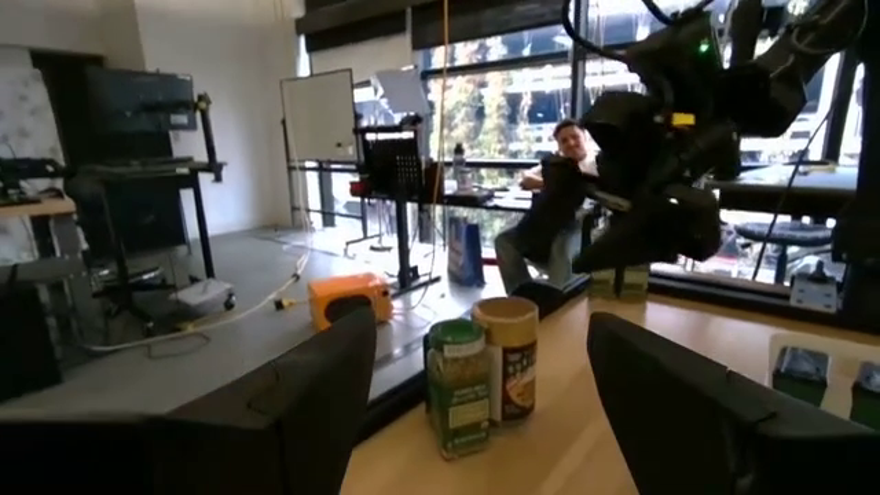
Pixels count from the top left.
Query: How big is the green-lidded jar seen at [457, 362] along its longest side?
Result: Approximately 11.3 centimeters.
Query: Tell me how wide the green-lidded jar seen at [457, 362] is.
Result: Approximately 4.8 centimeters.
